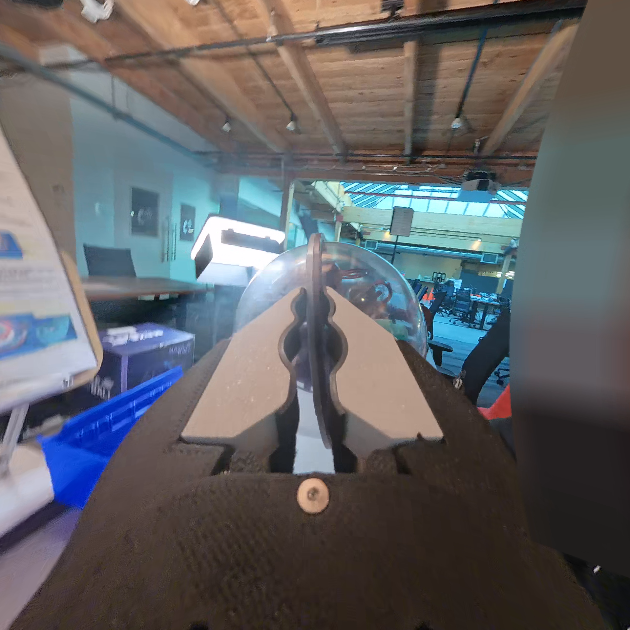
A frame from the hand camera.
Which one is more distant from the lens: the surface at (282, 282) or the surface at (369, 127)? The surface at (369, 127).
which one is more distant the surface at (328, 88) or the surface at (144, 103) The surface at (144, 103).
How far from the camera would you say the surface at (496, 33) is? About 2.49 m.
